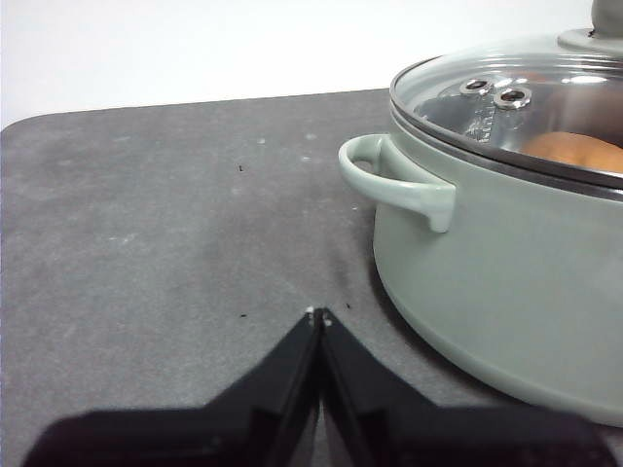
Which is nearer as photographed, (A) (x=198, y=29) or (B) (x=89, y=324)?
(B) (x=89, y=324)

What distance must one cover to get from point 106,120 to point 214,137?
19.9 cm

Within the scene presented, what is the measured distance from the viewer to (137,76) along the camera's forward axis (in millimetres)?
704

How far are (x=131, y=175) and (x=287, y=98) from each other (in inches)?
12.71

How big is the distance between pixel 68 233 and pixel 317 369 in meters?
0.369

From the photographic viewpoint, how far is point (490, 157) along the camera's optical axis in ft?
0.593

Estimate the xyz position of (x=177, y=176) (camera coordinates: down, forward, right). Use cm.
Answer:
(-6.5, 49.6, -15.8)

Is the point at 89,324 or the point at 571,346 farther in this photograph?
the point at 89,324

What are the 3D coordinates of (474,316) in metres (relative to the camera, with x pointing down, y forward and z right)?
(0.039, 0.212, 0.074)

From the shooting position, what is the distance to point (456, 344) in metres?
0.228

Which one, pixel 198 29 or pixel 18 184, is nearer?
pixel 18 184

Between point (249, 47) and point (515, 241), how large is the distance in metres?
0.635

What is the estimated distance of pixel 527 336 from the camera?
0.646 ft

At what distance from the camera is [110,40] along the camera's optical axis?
0.673 metres

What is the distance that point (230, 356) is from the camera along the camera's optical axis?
27.7 centimetres

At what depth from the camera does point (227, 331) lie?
11.61 inches

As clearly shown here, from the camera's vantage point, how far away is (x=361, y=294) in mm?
322
